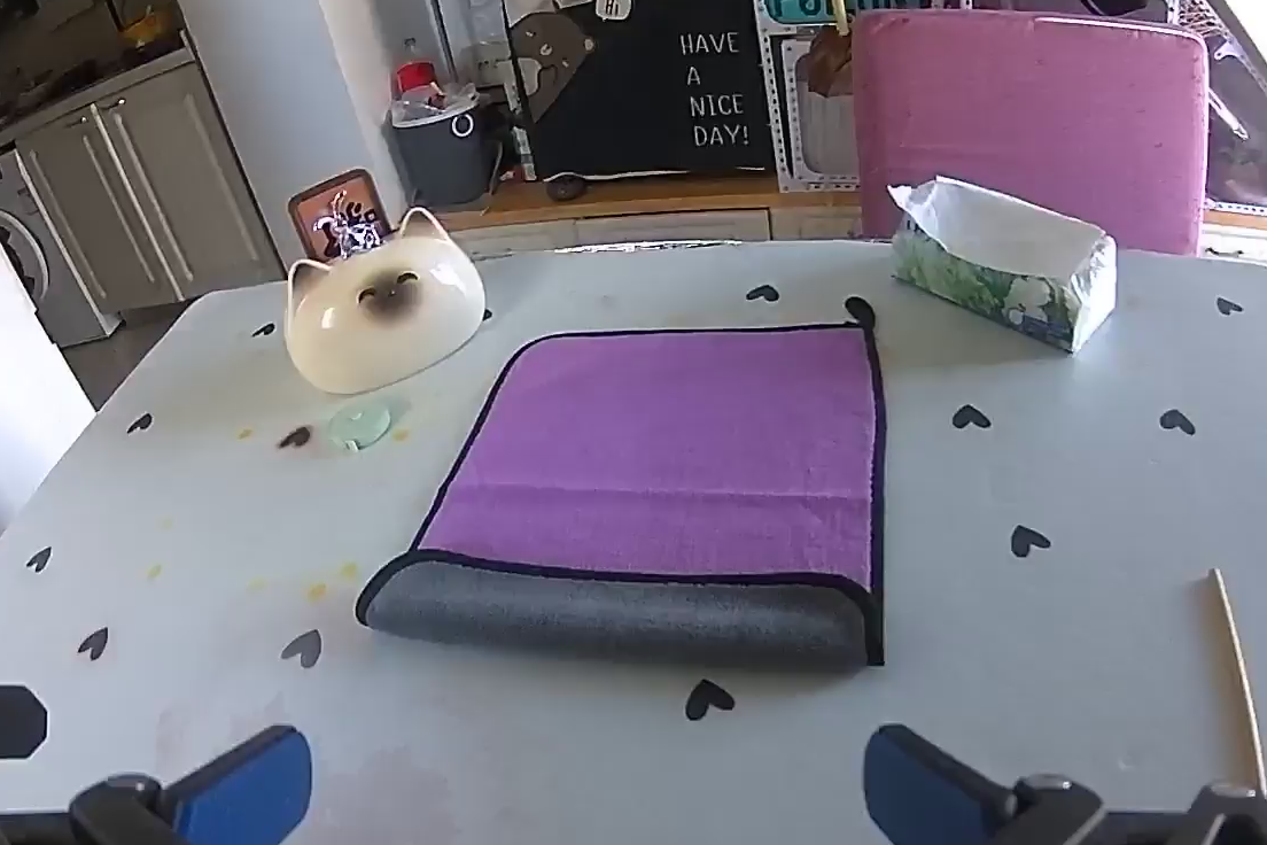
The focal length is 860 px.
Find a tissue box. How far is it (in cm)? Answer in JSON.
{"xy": [1025, 265], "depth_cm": 54.6}
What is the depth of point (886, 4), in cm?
149.8
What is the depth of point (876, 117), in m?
1.479
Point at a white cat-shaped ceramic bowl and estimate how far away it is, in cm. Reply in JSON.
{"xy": [381, 312], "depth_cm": 66.2}
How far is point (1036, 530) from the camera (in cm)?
46.4
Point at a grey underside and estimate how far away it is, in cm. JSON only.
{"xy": [795, 628], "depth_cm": 43.5}
